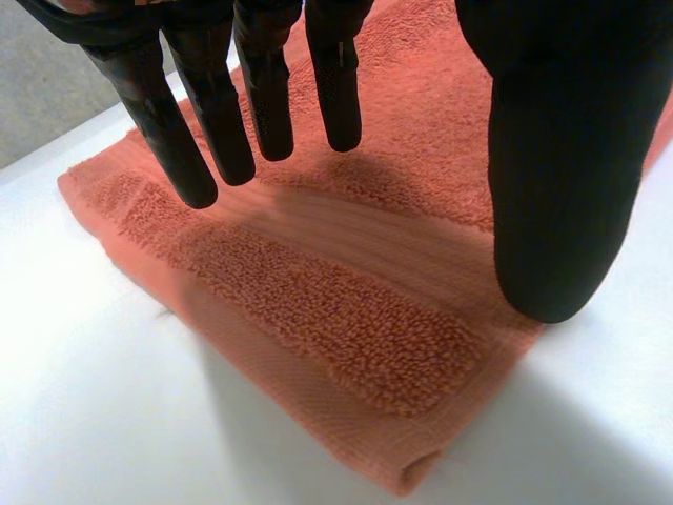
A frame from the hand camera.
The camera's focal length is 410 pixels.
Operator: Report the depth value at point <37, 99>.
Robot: 56.8 cm
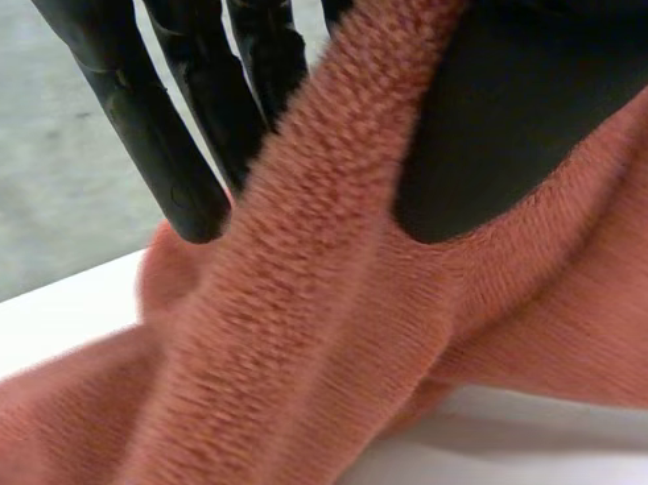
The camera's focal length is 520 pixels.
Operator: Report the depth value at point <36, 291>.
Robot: 55.8 cm
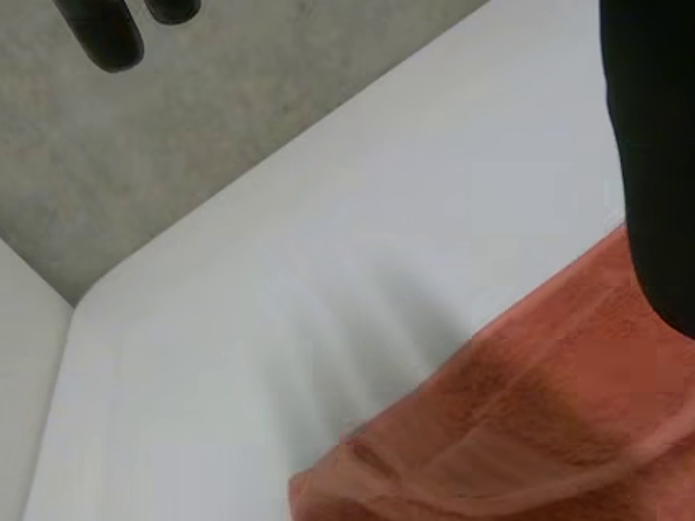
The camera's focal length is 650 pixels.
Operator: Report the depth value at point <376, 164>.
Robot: 50.4 cm
